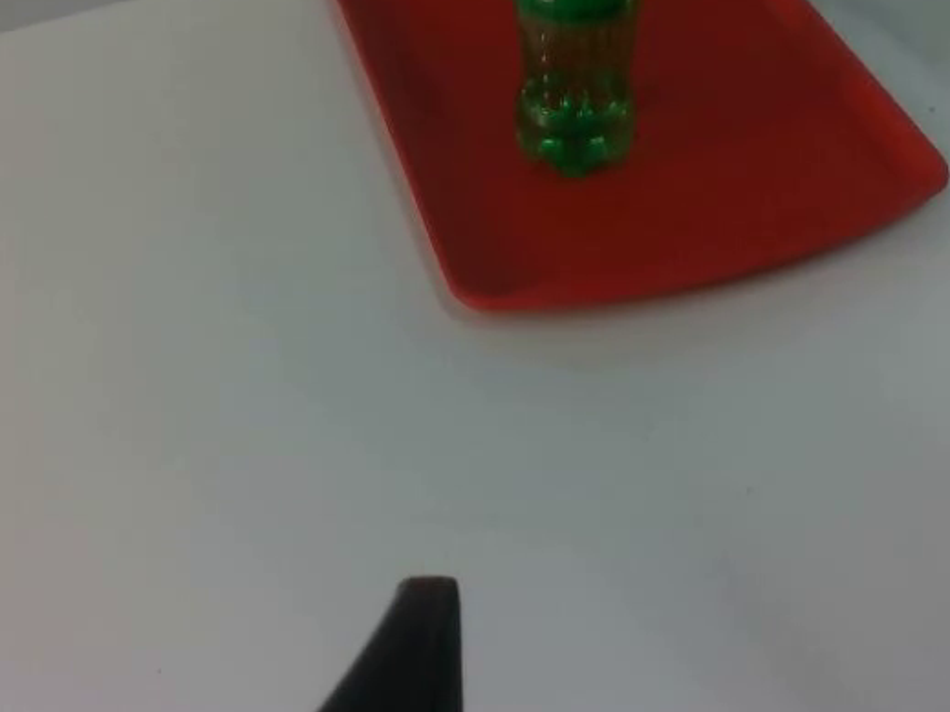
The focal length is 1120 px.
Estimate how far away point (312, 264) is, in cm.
55.9
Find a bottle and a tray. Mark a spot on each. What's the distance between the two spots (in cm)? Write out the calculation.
Bottle: at (575, 33), depth ≈ 51.8 cm
Tray: at (777, 160), depth ≈ 58.4 cm
Gap across the image ≈ 11.9 cm
Depth gap = 58.4 - 51.8 = 6.6 cm
Total distance = √(gap across the image² + depth gap²) = √(11.9² + 6.6²) = 13.6 cm
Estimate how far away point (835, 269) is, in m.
0.538
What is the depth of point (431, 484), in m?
0.473
